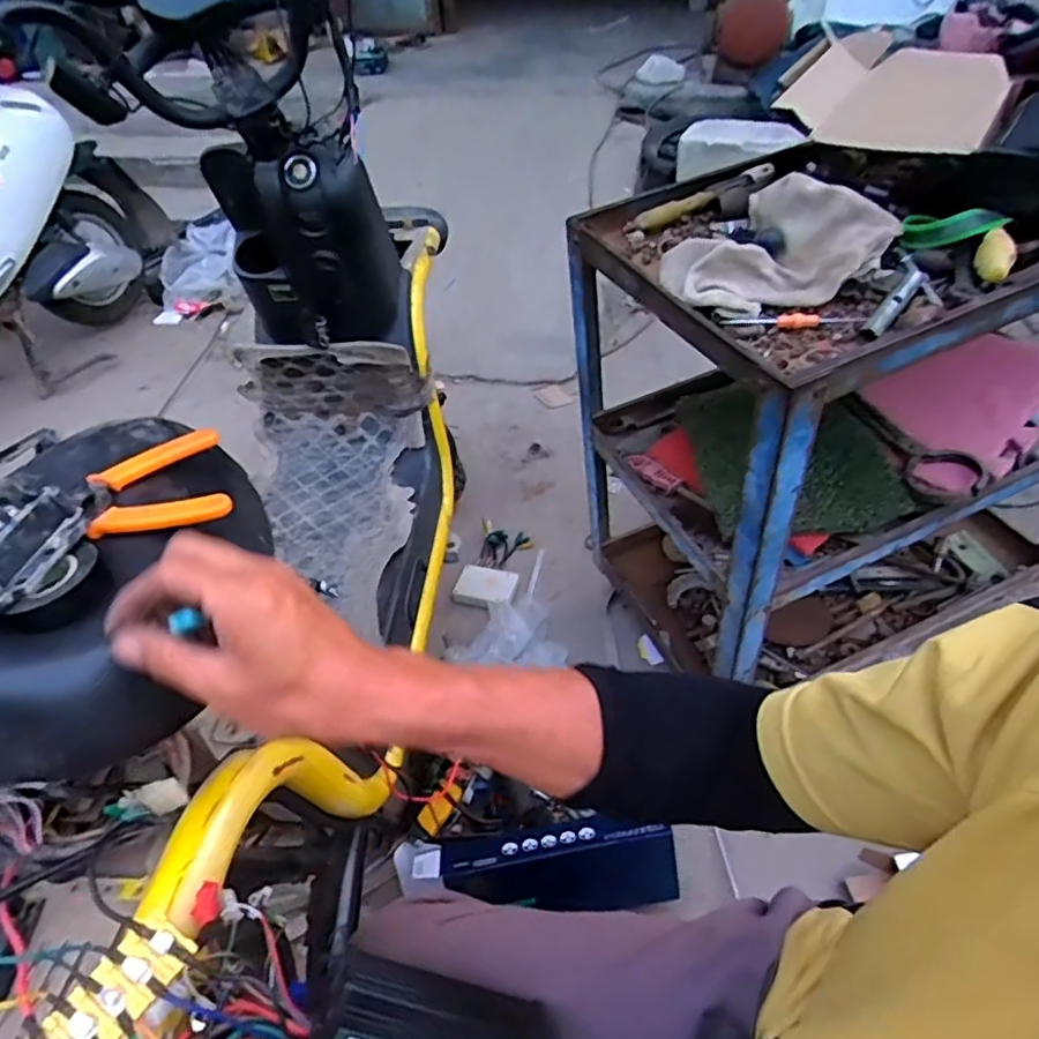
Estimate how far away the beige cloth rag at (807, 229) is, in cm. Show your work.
Edges: (691, 307), (859, 193)
Actual size ≈ 21.3 cm
Size in pixels = √((859 - 691)² + (307 - 193)²) = 203 px
Focal length ≈ 660 px
Depth = focal length · actual size / size in pixels = 660 · 21.3 / 203 = 69.3 cm
